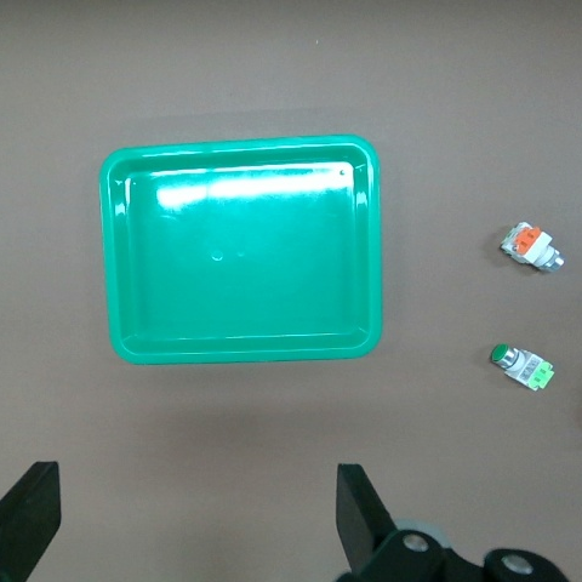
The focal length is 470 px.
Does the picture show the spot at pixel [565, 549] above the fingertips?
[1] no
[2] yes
1
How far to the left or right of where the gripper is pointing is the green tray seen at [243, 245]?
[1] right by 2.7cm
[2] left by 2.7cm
1
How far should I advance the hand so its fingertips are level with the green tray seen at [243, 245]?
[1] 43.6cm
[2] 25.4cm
1
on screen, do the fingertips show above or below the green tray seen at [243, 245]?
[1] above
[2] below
2
